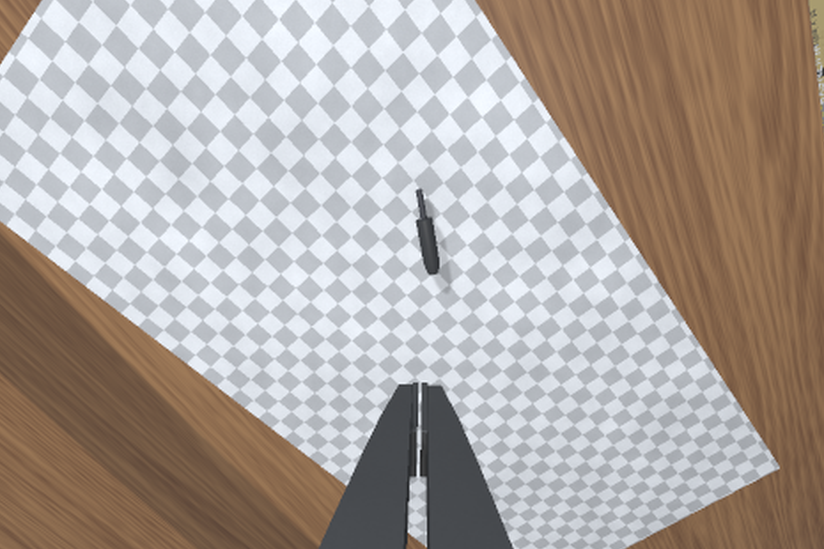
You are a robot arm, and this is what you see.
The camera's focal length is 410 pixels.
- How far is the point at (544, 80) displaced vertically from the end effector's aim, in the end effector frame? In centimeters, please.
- Up by 9.3 centimeters.
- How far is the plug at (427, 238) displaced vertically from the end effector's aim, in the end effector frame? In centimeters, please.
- Up by 0.8 centimeters.
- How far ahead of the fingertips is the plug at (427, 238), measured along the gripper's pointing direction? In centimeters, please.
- Approx. 15.8 centimeters.
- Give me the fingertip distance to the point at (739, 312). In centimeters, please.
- Approx. 28.7 centimeters.
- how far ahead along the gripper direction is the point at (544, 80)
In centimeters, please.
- Approx. 17.0 centimeters.
